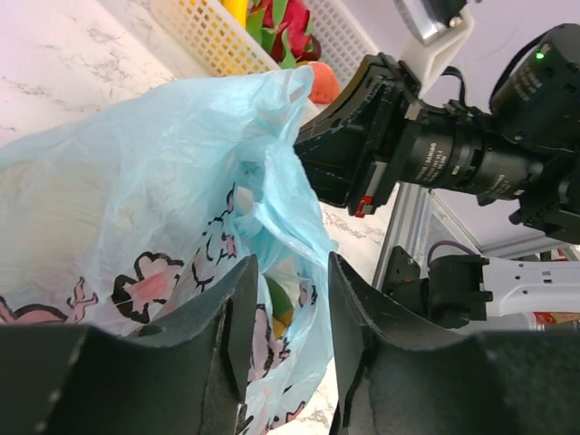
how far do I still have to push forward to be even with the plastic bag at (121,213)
0.036 m.

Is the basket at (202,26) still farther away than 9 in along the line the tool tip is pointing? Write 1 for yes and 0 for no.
1

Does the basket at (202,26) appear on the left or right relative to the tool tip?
Left.

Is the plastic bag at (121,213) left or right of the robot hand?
Left.

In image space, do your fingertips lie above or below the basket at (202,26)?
Below.

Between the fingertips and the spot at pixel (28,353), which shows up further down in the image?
The spot at pixel (28,353).

